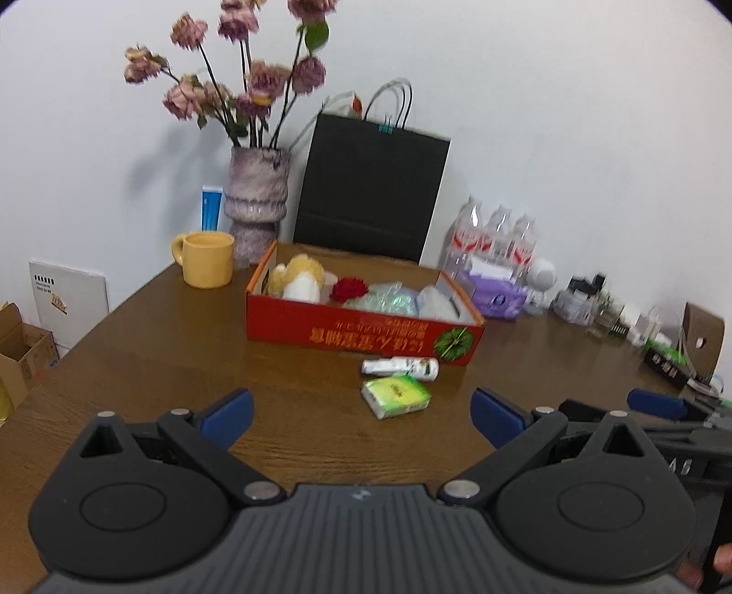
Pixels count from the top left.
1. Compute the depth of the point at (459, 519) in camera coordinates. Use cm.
5.0 cm
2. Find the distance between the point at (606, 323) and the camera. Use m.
0.709 m
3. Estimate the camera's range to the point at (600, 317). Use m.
0.716 m
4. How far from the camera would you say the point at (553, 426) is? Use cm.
8.1 cm
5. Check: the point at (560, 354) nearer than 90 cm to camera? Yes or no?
yes
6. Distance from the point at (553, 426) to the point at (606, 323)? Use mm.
845 mm
